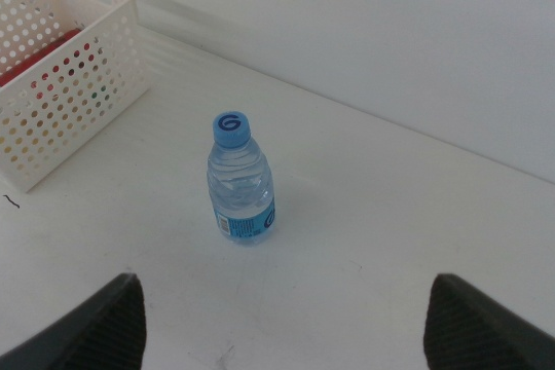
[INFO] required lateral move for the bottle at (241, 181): left
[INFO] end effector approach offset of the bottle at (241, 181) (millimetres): 298
